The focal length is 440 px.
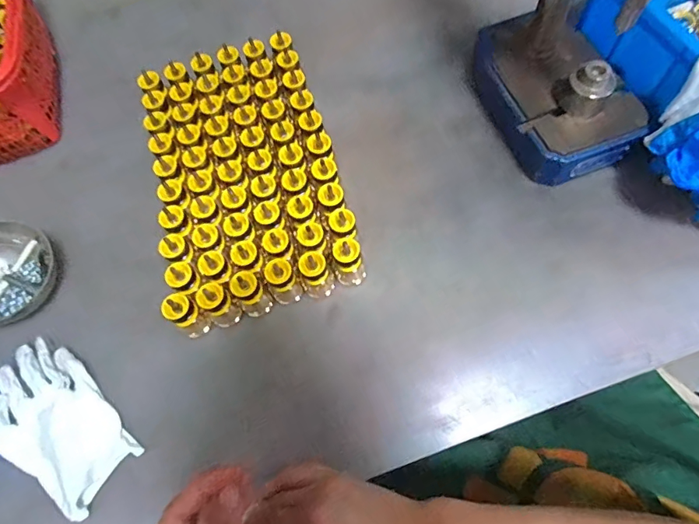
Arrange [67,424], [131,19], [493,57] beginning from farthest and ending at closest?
[131,19] > [493,57] > [67,424]

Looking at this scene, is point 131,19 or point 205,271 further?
point 131,19

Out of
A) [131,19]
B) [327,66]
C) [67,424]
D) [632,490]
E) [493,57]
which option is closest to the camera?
[632,490]

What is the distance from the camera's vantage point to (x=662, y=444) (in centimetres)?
40.6

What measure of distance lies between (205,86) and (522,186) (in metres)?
0.37

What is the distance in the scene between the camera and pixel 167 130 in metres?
0.49

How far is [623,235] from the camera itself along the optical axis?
45.3 cm

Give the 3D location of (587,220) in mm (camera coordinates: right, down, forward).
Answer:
(247, -43, 459)

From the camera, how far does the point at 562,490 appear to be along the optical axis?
386 mm

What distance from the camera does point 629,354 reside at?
1.356ft

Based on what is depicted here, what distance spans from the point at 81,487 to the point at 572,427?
0.47 metres

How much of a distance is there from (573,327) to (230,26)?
0.56 metres

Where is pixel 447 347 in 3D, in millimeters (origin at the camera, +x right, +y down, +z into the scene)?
(92, 81, 416)

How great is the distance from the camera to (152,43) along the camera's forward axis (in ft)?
1.93

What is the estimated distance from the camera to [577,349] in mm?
416

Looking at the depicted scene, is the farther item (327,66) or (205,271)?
(327,66)

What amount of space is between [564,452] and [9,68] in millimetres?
693

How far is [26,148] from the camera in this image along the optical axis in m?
0.51

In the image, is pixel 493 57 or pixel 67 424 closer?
pixel 67 424

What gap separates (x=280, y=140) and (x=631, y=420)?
0.45m

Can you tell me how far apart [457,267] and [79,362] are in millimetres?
384

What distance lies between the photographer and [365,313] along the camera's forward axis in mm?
437

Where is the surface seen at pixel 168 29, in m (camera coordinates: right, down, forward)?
(-0.247, -0.318, 0.602)
